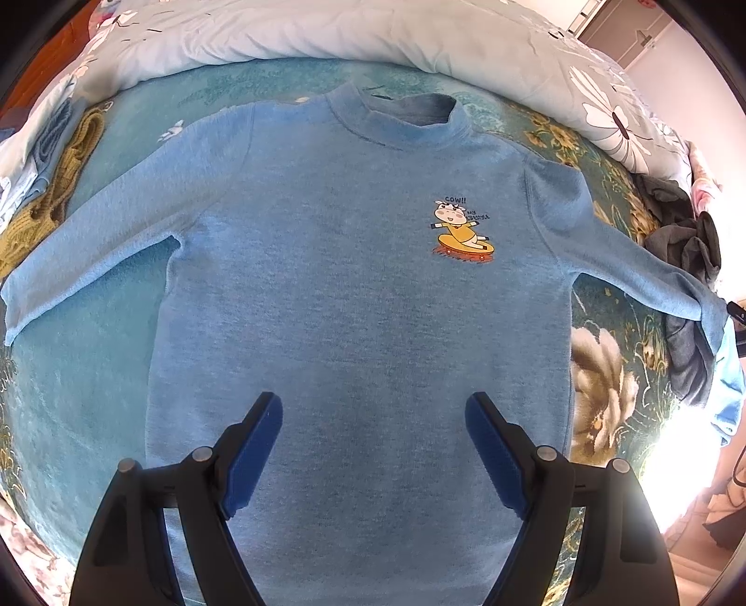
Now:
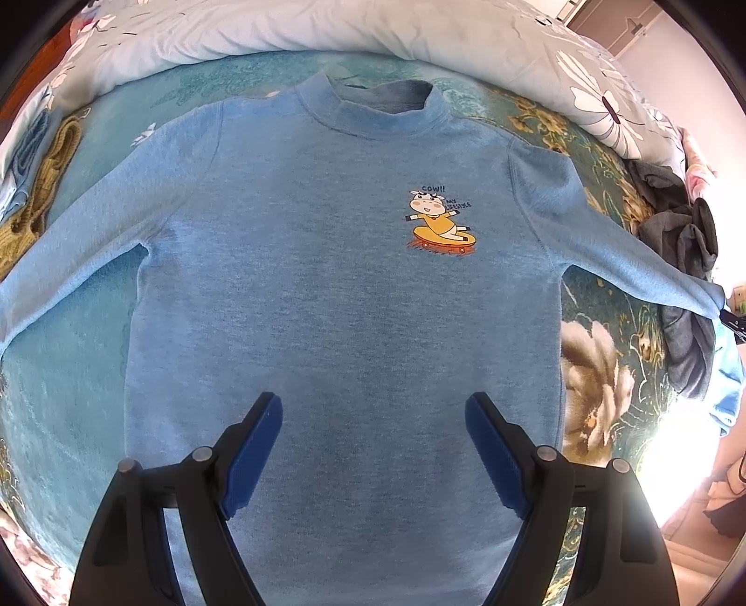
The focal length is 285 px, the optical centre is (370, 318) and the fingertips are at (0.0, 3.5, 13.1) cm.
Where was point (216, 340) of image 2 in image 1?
[248, 333]
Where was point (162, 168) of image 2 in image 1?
[193, 166]
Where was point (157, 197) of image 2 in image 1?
[188, 194]
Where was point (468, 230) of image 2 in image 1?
[487, 240]
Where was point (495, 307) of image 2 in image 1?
[510, 312]
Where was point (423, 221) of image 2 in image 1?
[446, 229]
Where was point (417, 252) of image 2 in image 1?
[441, 258]
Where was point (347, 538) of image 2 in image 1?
[367, 529]
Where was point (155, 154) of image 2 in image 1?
[185, 151]
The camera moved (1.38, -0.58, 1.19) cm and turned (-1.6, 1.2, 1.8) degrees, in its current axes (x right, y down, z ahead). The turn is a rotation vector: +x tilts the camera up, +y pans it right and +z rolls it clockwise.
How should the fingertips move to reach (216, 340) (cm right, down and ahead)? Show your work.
Same point in image 1: (248, 333)
Lens distortion: too large to triangulate
Estimated depth ≈ 15.7 cm
Right of the camera ≈ -9.5 cm
Down from the camera ≈ 1.4 cm
From the fingertips = (right, down, depth) − fingertips = (-9.5, 1.4, 15.7) − (0.0, 3.5, 13.1) = (-9.5, -2.1, 2.6) cm
Would the fingertips close on that exact spot? no
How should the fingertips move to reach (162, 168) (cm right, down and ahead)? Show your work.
Same point in image 1: (193, 166)
Lens distortion: too large to triangulate
Estimated depth ≈ 16.7 cm
Right of the camera ≈ -17.5 cm
Down from the camera ≈ -12.6 cm
From the fingertips = (right, down, depth) − fingertips = (-17.5, -12.6, 16.7) − (0.0, 3.5, 13.1) = (-17.5, -16.1, 3.6) cm
Would the fingertips close on that exact spot? no
